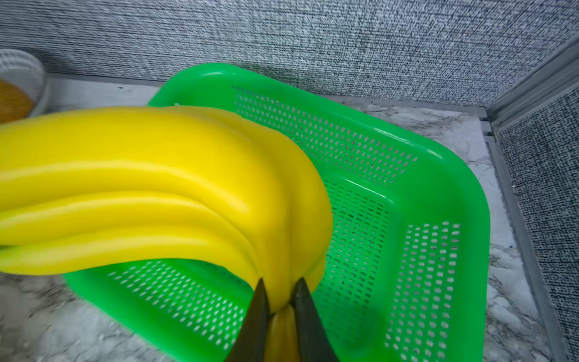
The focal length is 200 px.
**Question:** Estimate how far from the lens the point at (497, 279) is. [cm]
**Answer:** 26.5 cm

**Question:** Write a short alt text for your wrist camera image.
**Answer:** A gripper holds a bunch of yellow bananas over a green plastic basket.

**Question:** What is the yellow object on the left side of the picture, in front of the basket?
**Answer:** A bunch of bananas

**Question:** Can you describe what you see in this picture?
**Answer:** Dark gripper fingers hold a bunch of bananas above a green perforated basket on a marble-patterned surface, with grey textured panels behind it and part of a white container at the left edge.

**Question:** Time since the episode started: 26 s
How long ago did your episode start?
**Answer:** 26 seconds ago

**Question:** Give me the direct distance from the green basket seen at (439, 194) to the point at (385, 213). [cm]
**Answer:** 7.0 cm

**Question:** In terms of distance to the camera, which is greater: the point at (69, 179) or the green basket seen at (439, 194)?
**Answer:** the green basket seen at (439, 194)

